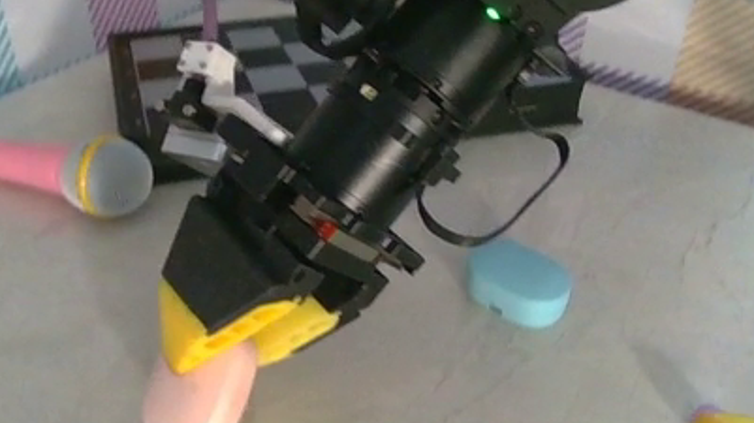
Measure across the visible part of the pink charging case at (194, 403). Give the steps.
Real size ≈ 4.8 cm
Opposite edges: (141, 414), (250, 392)
Size in pixels = √((250 - 141)² + (414 - 392)²) = 111 px
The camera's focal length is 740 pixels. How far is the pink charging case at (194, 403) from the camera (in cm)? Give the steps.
Distance from the camera = focal length × real size / size in pixels = 740 × 4.8 / 111 = 32.0 cm
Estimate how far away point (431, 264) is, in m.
0.445
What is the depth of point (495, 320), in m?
0.406
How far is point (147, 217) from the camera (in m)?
0.479
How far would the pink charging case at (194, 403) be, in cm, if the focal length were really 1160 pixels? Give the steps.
Distance from the camera = focal length × real size / size in pixels = 1160 × 4.8 / 111 = 50.2 cm
